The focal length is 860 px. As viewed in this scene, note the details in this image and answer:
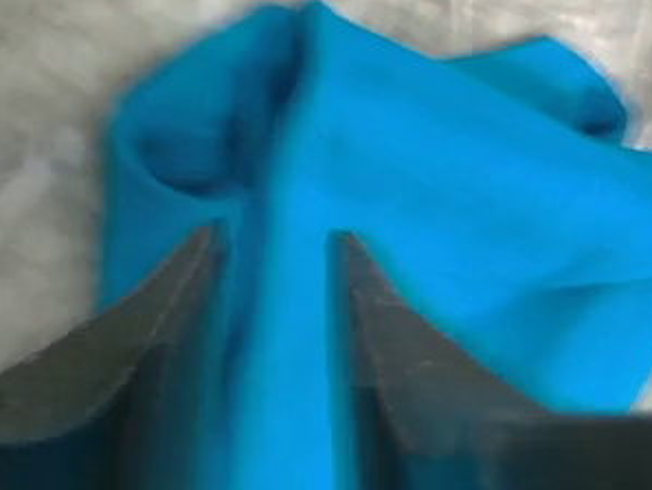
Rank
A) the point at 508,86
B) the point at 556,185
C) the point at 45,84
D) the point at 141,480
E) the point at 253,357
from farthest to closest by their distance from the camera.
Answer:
the point at 508,86 → the point at 556,185 → the point at 253,357 → the point at 45,84 → the point at 141,480

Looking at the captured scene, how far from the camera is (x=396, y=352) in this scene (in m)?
0.093

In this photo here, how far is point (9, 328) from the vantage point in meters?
0.209

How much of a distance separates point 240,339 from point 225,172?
1.67 inches

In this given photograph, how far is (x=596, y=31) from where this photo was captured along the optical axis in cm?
36.7

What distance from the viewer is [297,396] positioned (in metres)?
0.233

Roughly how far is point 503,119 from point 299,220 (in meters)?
0.077

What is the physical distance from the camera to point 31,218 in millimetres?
205

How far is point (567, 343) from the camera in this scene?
32.2 centimetres

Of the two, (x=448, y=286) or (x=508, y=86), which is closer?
(x=448, y=286)

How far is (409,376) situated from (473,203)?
17.6 centimetres

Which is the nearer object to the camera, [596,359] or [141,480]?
[141,480]

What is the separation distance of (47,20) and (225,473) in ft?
0.396

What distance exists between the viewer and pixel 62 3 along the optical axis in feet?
0.639

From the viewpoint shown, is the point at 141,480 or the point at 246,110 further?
the point at 246,110

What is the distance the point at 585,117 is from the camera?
1.145ft

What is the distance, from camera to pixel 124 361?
0.089 metres

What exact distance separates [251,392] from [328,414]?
1.18 inches

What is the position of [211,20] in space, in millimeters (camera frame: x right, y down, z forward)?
(-31, -60, 225)

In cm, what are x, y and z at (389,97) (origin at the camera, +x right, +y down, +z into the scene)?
(1.7, -3.9, 22.8)

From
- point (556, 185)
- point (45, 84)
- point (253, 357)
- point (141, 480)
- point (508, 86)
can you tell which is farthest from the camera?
point (508, 86)

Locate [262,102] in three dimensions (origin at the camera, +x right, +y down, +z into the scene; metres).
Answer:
(-0.017, -0.037, 0.222)

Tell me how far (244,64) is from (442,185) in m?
0.067
